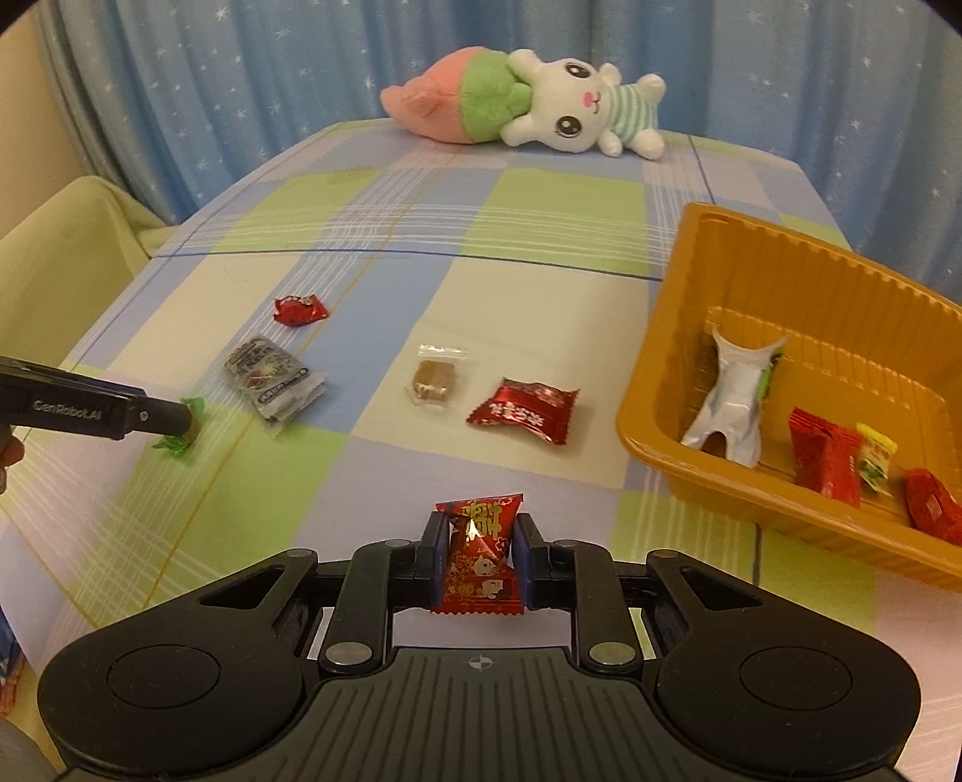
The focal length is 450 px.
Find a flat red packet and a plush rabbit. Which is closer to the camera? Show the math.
Flat red packet: at (523, 408), depth ≈ 22.2 cm
Plush rabbit: at (572, 109), depth ≈ 40.1 cm
Depths: 22.2 < 40.1
Closer to the camera: flat red packet
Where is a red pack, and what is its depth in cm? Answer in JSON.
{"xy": [821, 456], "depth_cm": 16.6}
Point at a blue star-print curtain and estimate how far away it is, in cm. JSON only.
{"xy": [239, 73], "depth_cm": 63.3}
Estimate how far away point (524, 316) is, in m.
0.28
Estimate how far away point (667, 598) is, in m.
0.07
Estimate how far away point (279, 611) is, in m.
0.07
